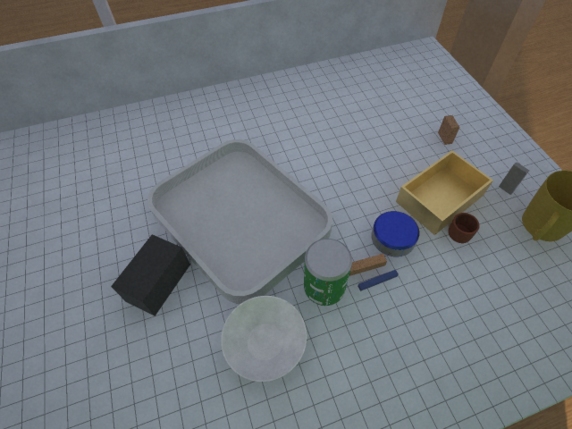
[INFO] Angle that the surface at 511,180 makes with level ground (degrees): 90°
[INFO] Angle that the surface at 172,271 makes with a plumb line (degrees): 0°
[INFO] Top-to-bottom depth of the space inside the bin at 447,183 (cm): 4.5 centimeters
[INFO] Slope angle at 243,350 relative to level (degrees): 34°
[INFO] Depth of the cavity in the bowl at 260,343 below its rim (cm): 2.9 centimeters
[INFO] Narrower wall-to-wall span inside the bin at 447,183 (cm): 9.3 centimeters
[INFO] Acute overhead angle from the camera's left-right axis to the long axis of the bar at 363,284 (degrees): 21°
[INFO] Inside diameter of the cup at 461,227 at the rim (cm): 4.1 centimeters
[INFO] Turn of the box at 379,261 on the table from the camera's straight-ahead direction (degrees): 76°
